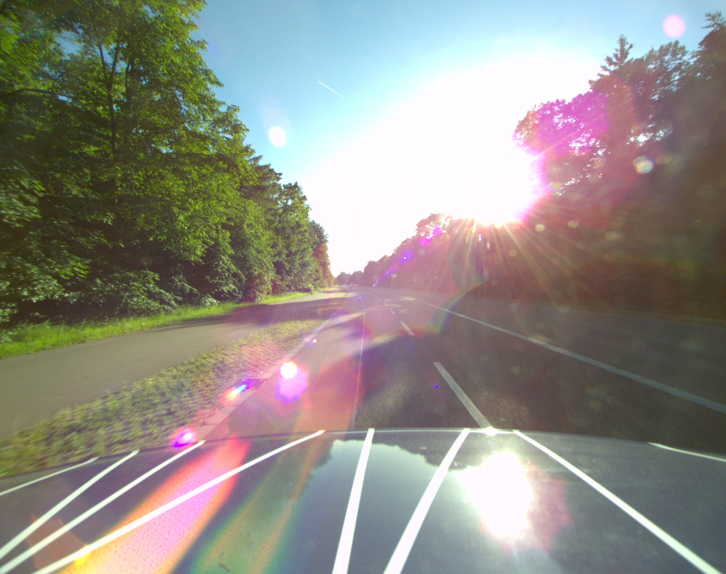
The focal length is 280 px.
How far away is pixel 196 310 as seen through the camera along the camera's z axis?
50.2ft

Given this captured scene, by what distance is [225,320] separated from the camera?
13.5 meters

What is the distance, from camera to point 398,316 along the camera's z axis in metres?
14.1

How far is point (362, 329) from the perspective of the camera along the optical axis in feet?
33.7

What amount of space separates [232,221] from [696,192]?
26540mm

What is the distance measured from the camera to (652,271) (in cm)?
1466

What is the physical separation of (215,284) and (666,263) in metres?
23.4

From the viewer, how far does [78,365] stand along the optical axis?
6.20 m

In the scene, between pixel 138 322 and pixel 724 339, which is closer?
pixel 724 339

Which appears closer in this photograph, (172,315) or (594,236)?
(172,315)

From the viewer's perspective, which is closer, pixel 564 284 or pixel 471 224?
pixel 564 284

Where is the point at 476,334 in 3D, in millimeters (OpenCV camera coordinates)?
(3623, 1516, 8863)

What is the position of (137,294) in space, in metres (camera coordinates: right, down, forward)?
(-8.77, 0.32, 11.32)

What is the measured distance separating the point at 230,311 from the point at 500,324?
14.1m

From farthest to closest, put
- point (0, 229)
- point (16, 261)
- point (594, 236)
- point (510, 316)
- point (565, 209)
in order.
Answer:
point (565, 209)
point (594, 236)
point (510, 316)
point (16, 261)
point (0, 229)

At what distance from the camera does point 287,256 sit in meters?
38.6

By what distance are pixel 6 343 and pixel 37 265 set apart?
7.45ft

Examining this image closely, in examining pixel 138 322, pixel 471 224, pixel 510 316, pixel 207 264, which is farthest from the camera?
pixel 471 224

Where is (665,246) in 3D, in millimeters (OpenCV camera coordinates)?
(14952, -1995, 13416)

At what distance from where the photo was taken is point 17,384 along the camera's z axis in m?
5.09

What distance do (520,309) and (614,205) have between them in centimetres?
889

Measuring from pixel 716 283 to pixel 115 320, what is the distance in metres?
25.5

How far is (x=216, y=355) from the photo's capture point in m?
6.91
